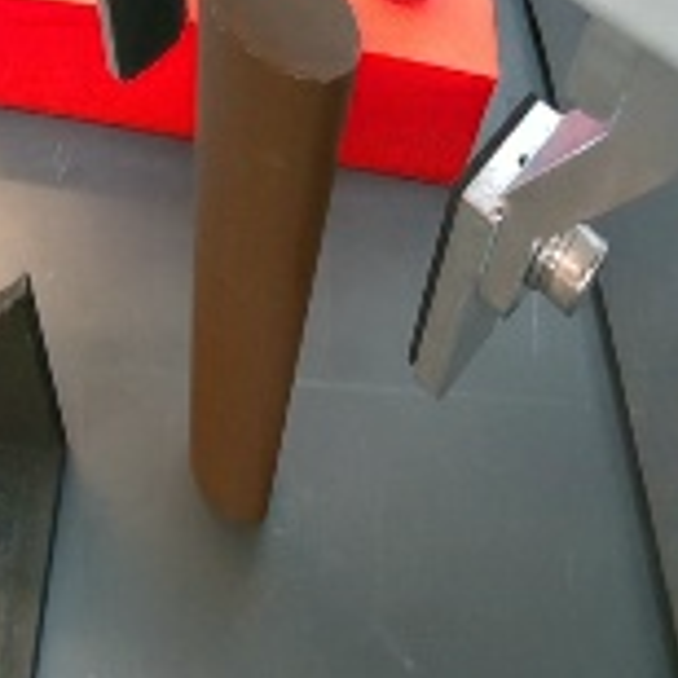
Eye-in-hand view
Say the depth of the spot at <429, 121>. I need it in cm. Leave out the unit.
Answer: 29.6
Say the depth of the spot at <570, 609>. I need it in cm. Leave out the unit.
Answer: 24.8
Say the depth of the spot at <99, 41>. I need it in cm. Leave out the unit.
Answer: 26.9
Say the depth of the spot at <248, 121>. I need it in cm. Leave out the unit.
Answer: 12.1
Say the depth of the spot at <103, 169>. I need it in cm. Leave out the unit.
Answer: 28.8
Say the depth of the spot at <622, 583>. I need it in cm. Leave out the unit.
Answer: 25.6
